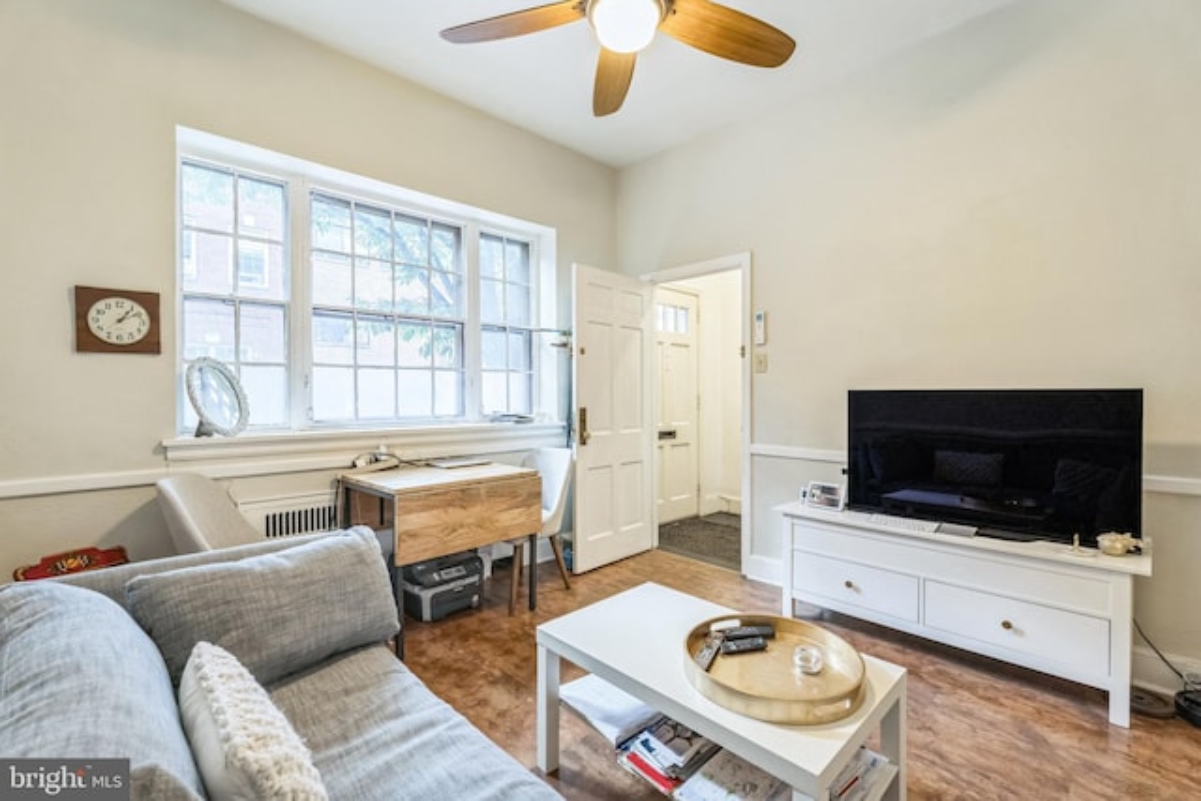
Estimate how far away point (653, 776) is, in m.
1.374
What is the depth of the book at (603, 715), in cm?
161.0
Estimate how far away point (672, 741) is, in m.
1.431
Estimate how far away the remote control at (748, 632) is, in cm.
153.5
